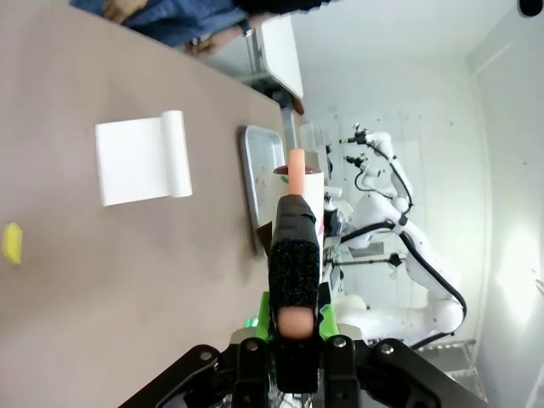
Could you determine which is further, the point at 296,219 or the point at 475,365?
the point at 475,365

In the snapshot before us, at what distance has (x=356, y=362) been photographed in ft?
0.31

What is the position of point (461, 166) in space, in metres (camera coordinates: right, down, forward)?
(2.252, -0.503, 3.165)

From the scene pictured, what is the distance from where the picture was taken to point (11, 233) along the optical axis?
21.9 centimetres

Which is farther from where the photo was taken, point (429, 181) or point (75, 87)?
point (429, 181)

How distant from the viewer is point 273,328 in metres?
0.11

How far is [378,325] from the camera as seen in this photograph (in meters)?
0.86

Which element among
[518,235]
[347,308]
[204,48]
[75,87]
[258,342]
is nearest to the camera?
[258,342]

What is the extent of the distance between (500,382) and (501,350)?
0.41m

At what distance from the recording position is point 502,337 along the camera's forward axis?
2.58 metres

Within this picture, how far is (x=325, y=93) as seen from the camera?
3.65m

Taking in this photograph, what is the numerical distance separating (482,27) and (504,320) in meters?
3.08

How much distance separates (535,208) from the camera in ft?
6.53

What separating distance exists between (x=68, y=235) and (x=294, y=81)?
1.35 meters

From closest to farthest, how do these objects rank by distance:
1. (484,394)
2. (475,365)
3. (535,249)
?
1. (535,249)
2. (484,394)
3. (475,365)

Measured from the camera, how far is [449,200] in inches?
130.06

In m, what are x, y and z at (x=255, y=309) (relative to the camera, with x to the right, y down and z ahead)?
(-0.042, 0.258, 0.759)

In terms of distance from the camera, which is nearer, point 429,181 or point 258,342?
point 258,342

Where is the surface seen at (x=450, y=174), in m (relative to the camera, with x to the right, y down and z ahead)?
(2.128, -0.403, 3.241)

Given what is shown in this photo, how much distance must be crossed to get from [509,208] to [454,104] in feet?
4.51

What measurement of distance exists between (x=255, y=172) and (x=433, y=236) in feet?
10.99

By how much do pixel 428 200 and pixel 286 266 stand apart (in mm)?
3808

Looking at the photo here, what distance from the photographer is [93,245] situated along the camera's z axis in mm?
323
